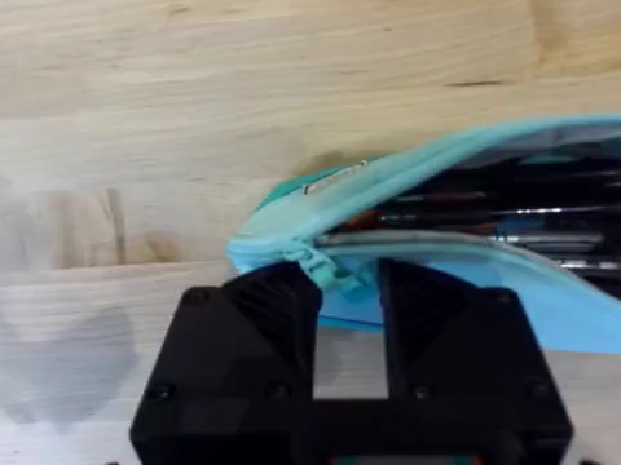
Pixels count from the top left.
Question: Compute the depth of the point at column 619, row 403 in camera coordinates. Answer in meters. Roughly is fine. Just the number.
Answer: 0.25

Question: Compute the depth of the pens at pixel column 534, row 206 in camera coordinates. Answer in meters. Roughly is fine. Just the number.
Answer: 0.22

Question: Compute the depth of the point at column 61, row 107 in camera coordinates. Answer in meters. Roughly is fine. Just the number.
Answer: 0.29

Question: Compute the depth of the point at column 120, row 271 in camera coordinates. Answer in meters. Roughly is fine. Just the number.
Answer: 0.28

